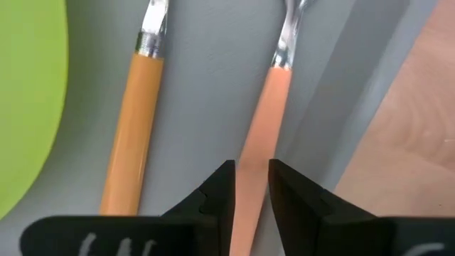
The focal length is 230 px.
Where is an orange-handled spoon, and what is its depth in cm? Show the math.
Pixel: (130, 148)
Edge pixels: (122, 105), (154, 111)
Span in the image = √((154 - 122)² + (111 - 105)²) = 33 px
Real span ≈ 1.5 cm
Depth = focal length × real span / span in the image = 230 × 1.5 / 33 = 10.5 cm
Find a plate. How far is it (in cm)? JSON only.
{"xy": [33, 42], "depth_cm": 9.9}
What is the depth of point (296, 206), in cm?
7.2
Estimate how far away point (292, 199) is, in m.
0.074
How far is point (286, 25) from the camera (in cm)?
10.2
